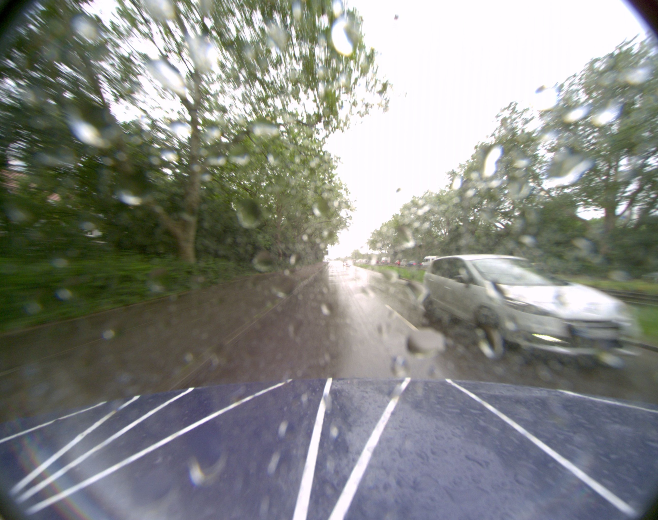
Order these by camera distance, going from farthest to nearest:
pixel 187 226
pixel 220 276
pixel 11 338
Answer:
pixel 220 276 → pixel 187 226 → pixel 11 338

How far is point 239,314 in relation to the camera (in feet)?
22.2

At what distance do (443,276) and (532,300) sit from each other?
6.44ft

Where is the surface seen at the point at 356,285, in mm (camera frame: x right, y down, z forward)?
(1575, 1381, 13931)

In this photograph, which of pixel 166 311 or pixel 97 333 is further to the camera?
pixel 166 311

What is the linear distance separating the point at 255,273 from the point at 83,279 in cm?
1696

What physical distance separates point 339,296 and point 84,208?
26.4 meters

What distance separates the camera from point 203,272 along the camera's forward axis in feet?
36.9

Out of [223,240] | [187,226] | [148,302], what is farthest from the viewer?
[223,240]

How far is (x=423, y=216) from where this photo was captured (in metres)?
52.6

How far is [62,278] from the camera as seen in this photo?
17.4ft

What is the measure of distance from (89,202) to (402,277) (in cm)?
2872

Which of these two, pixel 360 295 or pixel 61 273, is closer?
pixel 61 273

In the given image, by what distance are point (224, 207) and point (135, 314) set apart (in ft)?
36.6

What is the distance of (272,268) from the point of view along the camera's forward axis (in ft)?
85.6

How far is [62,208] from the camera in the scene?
2108cm

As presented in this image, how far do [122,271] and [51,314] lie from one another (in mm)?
2023

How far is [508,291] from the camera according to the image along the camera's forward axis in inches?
169

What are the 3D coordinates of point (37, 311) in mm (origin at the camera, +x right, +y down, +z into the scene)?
(-6628, 1100, 5231)

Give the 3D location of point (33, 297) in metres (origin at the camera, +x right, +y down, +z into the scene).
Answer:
(-6.36, 0.75, 4.96)

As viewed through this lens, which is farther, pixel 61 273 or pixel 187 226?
pixel 187 226

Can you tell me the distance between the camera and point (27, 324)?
4.83 meters

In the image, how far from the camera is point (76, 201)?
24.8 meters
